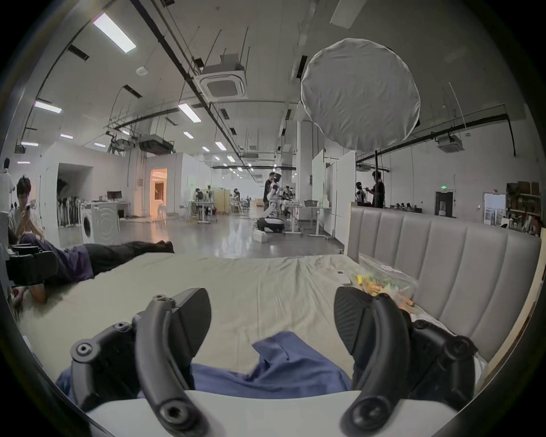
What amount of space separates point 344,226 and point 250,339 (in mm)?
2911

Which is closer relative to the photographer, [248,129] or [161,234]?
[161,234]

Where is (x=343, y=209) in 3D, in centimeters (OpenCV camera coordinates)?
(138.2, -17.8, 300.8)

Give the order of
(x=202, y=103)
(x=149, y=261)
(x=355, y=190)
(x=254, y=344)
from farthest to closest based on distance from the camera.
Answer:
(x=202, y=103), (x=355, y=190), (x=149, y=261), (x=254, y=344)

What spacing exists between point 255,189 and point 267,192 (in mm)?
3303

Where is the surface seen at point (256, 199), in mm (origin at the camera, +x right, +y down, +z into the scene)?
(-806, -914, 7498)

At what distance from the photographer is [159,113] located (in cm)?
364.2

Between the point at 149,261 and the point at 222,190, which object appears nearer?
the point at 149,261

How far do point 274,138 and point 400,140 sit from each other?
7.796m

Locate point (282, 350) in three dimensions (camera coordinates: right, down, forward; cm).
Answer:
(2.3, 34.2, 33.1)

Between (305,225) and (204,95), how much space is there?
4.705 meters

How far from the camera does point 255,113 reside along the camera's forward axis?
242.02 inches

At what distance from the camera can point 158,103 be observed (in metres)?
3.634

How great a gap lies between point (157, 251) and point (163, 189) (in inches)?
271.26

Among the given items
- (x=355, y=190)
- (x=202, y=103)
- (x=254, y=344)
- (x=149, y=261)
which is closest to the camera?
(x=254, y=344)

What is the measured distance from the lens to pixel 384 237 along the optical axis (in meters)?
0.670

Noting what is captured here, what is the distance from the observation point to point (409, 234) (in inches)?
20.23

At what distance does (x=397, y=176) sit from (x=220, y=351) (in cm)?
945.8

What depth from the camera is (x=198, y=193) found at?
5.708 m

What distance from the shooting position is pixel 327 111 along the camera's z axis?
3.126 ft

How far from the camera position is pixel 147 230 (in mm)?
3820

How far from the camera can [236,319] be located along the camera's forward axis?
0.450 metres
